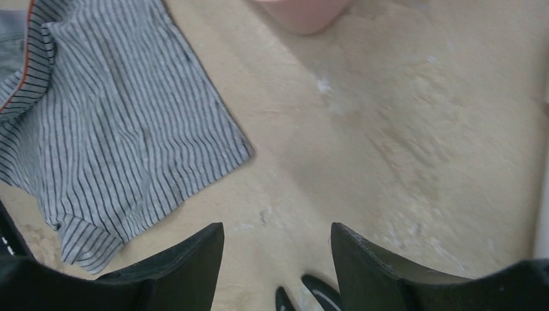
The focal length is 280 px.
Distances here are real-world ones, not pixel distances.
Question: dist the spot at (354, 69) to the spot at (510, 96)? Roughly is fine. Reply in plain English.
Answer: Straight line: 96 millimeters.

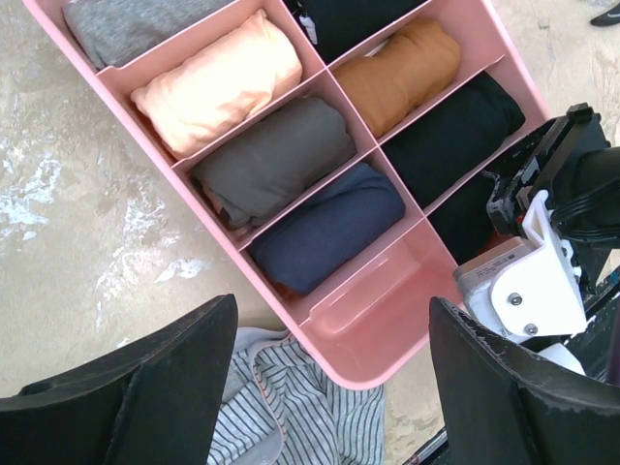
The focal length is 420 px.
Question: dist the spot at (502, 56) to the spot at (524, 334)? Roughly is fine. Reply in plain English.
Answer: Straight line: 201 millimeters.

